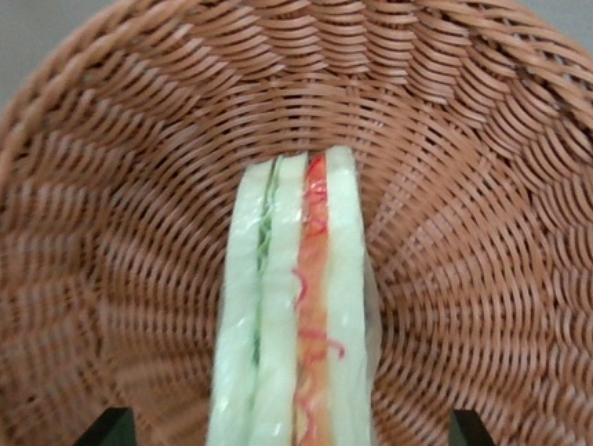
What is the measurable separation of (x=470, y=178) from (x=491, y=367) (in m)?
0.089

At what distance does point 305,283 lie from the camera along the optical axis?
0.588 ft

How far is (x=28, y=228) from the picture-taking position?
0.237 metres

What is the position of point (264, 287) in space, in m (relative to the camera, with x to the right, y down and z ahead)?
(-0.011, 0.022, 0.184)

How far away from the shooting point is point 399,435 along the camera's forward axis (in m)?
0.253

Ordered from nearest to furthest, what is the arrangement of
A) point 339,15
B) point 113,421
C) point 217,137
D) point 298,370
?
point 113,421 < point 298,370 < point 339,15 < point 217,137

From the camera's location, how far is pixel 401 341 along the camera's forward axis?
0.246 metres

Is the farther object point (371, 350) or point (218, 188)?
point (218, 188)

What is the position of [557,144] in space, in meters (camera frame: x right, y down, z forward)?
(0.101, -0.030, 0.200)

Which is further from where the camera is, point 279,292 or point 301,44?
point 301,44

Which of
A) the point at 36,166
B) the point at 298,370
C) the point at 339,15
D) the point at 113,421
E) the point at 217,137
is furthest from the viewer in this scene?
the point at 217,137

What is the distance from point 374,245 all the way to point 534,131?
0.083 meters

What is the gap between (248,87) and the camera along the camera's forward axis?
0.795 ft

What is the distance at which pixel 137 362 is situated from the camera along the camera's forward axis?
0.266m

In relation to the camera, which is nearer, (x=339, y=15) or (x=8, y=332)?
(x=339, y=15)

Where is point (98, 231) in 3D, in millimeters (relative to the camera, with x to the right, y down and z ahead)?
(-94, 4, 262)

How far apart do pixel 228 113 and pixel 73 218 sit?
0.278 feet

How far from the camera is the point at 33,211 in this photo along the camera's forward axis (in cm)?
23.7

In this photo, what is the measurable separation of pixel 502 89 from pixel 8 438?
25.2cm

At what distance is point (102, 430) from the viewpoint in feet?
0.442

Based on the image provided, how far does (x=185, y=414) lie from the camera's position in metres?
0.266

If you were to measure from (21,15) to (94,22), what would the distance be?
86 millimetres

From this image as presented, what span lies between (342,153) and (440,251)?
0.067 metres
